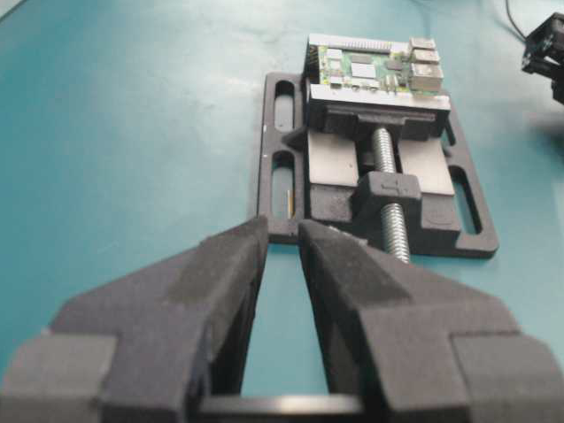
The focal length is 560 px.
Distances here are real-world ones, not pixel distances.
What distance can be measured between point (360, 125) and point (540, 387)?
35.1 centimetres

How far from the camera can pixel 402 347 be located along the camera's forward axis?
0.076m

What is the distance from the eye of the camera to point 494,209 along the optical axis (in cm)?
43.6

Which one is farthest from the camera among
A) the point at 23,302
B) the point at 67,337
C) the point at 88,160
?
the point at 88,160

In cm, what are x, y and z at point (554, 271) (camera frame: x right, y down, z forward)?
(19.3, 4.2, 40.0)

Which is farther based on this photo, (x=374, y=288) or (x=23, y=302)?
(x=23, y=302)

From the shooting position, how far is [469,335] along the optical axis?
0.078 metres

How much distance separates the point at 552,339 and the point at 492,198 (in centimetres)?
12.3

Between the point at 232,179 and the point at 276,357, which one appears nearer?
the point at 276,357

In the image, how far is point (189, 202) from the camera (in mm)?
399

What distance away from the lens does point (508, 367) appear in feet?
0.235

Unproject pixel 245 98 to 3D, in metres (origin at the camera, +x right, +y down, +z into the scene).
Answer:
(-0.032, -0.098, 0.490)

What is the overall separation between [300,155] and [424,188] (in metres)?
0.099

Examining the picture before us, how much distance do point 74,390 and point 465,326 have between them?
5.2cm

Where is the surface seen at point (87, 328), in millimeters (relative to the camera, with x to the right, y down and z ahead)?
(-28, 17, 80)

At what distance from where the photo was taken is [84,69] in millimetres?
486

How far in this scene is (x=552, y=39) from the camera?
44.7 centimetres

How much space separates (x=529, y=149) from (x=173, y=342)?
1.568 ft

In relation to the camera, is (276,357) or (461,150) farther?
(461,150)

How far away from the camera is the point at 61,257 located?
0.354 metres

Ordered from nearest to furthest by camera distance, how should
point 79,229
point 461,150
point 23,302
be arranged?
1. point 23,302
2. point 79,229
3. point 461,150

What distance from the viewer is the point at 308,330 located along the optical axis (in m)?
0.347

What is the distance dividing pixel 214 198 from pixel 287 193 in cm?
5.6
